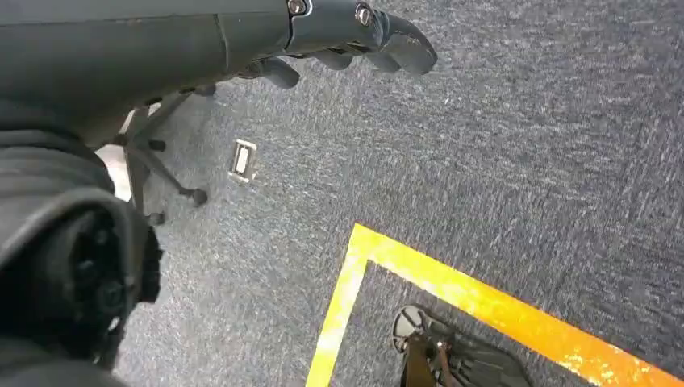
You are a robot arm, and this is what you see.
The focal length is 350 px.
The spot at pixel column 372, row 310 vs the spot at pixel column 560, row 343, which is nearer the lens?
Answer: The spot at pixel column 560, row 343.
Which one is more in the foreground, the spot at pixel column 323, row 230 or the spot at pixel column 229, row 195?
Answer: The spot at pixel column 323, row 230.
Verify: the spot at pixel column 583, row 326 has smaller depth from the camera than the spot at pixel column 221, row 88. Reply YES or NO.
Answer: YES.
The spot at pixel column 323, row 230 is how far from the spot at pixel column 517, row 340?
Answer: 32 centimeters.
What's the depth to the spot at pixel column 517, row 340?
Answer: 38 centimeters.
